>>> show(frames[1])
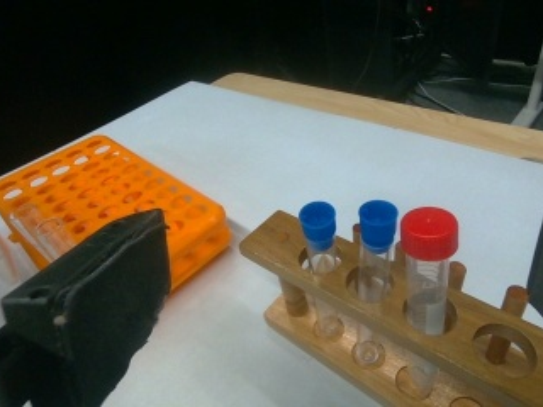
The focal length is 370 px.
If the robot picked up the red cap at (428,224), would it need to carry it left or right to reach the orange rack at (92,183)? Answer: Left
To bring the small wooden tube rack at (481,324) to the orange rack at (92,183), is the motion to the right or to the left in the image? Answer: Left
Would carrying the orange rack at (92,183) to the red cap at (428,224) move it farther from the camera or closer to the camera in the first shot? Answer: Closer
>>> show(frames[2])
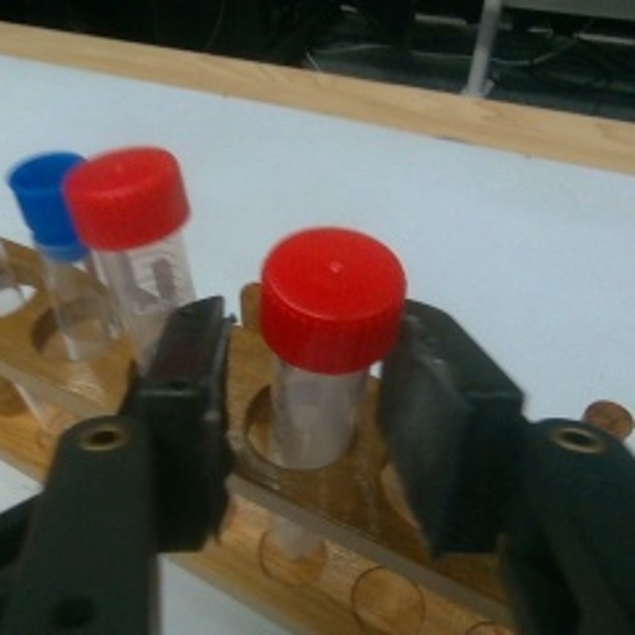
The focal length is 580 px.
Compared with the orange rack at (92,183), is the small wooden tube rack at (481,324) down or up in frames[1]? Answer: Down
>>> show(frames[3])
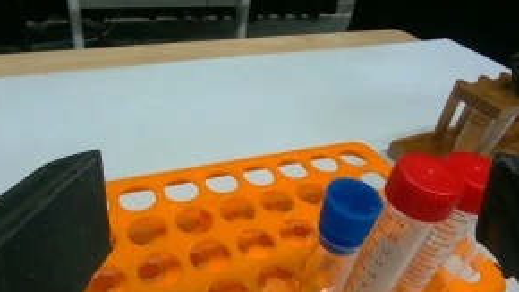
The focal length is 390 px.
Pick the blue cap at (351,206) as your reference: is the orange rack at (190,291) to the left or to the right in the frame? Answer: Left
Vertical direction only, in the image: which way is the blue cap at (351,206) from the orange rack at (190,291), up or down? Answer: Up
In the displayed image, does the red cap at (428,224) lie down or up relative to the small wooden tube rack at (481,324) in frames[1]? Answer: Up
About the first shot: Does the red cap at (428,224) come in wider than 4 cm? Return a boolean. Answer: False
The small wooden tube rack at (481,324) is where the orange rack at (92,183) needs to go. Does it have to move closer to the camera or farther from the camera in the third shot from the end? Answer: Closer
